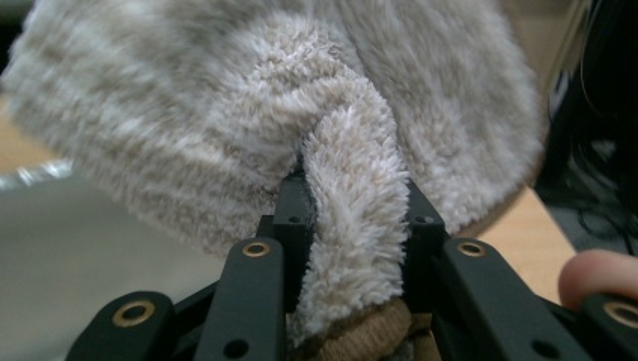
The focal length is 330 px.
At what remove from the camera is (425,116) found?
11.8 cm

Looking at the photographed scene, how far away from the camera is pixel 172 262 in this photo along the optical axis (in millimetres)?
258

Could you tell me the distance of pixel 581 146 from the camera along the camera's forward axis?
1.24 meters

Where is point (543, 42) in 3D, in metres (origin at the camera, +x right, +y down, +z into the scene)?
(0.972, -0.592, 1.398)

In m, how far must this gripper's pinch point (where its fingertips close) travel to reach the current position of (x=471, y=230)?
0.05

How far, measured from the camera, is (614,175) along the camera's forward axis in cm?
118.1

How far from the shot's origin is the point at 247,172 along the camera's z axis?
0.319 feet

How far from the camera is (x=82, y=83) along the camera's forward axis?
0.09 meters

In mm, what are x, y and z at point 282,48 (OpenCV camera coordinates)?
(-10, -38, 95)

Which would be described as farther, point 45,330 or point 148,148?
point 45,330

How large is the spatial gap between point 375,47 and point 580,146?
1.51m

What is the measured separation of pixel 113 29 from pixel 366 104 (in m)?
0.07

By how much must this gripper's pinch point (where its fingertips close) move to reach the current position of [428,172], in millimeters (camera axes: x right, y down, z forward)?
(31, -9, 5)

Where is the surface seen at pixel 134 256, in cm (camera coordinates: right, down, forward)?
(-14.9, 6.2, 26.4)

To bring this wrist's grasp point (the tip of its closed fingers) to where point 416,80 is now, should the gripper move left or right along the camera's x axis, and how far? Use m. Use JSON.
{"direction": "right", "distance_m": 0.025}

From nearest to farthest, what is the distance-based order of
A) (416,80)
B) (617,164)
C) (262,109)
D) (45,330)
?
(262,109), (416,80), (45,330), (617,164)

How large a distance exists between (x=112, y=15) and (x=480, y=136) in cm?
12.8

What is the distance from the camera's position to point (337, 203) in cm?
8.2

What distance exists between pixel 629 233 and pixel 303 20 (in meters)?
1.52

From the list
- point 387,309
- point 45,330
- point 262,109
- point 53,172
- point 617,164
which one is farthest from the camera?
point 617,164

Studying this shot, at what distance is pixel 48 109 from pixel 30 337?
206 millimetres

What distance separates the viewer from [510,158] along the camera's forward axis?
0.419ft

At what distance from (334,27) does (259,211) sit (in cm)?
6.3

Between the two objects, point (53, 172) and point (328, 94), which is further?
point (53, 172)

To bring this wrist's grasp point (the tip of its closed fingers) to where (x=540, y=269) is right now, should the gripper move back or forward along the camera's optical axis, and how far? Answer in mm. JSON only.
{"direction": "forward", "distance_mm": 129}

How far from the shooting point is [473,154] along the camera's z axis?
124 millimetres

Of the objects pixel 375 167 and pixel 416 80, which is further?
pixel 416 80
